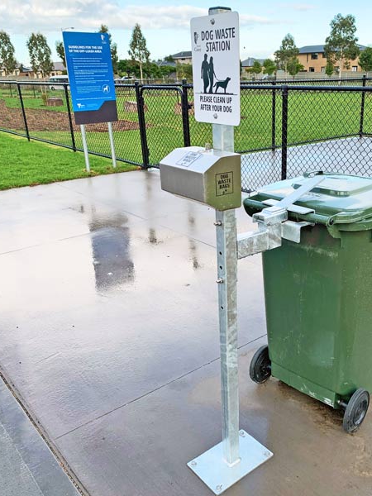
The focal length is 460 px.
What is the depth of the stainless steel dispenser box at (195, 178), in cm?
158.6
